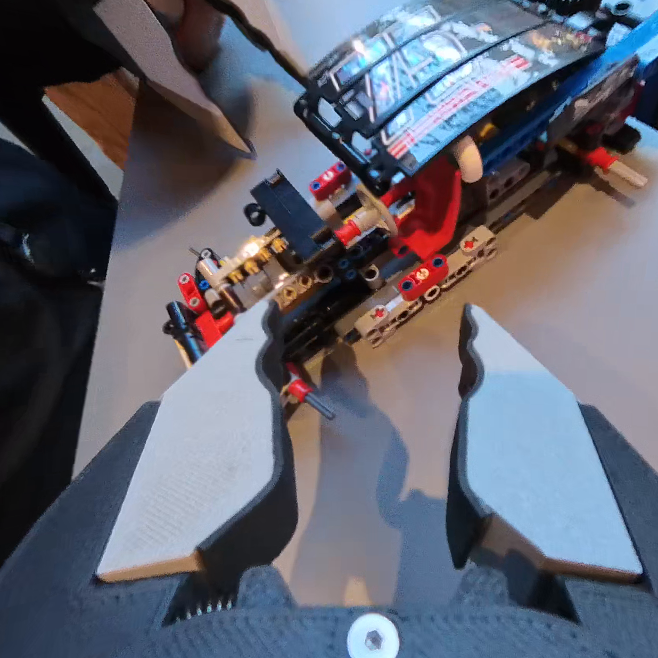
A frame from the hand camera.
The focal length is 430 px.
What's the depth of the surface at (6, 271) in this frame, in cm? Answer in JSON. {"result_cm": 27.1}
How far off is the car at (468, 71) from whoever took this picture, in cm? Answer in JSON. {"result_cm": 14.2}
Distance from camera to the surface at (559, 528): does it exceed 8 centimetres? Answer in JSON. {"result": false}
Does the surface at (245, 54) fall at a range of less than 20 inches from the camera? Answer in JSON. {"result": true}
